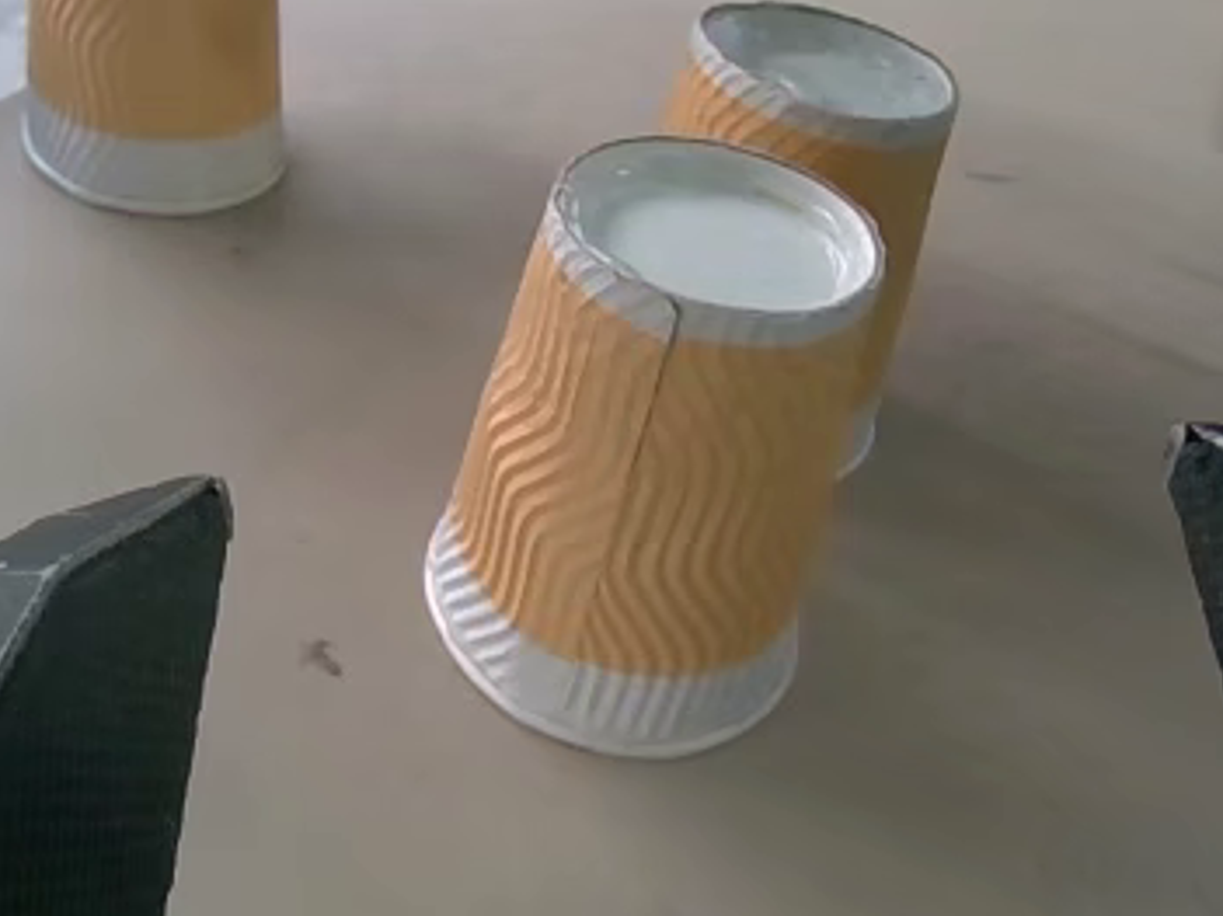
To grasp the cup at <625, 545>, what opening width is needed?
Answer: 0.058 m.
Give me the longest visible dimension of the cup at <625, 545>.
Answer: 0.102 m.
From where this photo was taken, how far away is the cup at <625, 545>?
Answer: 0.213 m.
